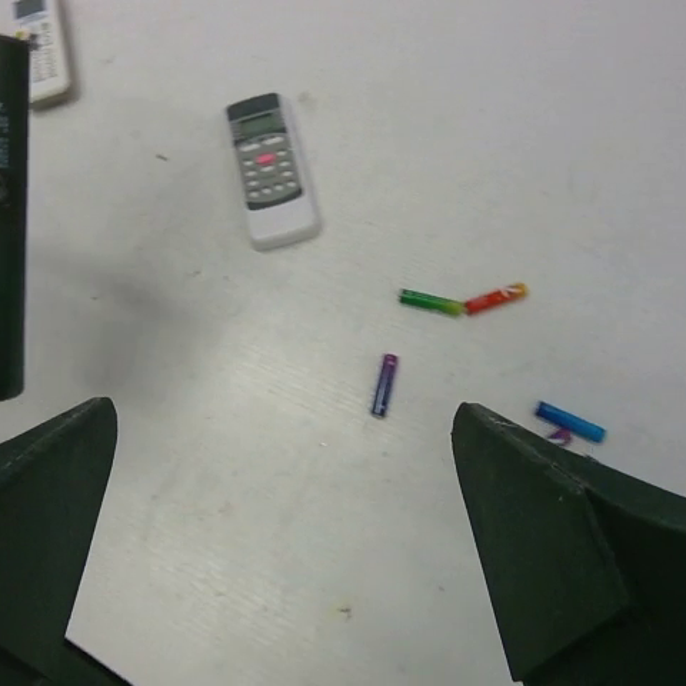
[request] If the photo is rotated 180 degrees, on which side of the blue battery at (555, 415) does the white remote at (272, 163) appear, left or right?
[reply] right
[request] To approach the white remote from the side facing the thin green cylindrical battery at (415, 299), do I come in from the left or right, in the camera view?
[reply] right
[request] Suppose a pointer is wrongly resting on the blue battery at (555, 415) instead of the thin green cylindrical battery at (415, 299). To fix it, should it slide left or right in the picture?
[reply] left
[request] Would a line sliding down from the top of the photo reach the white remote before the thin green cylindrical battery at (415, 299)?
[reply] yes
